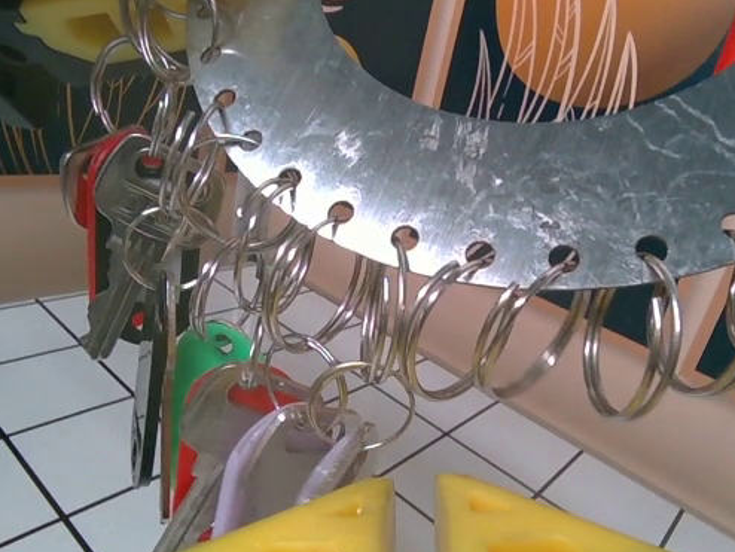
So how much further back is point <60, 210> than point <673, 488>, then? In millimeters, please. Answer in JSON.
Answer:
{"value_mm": 165}
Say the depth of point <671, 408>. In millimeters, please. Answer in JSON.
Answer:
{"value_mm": 537}
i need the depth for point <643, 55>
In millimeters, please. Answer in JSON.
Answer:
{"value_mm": 515}
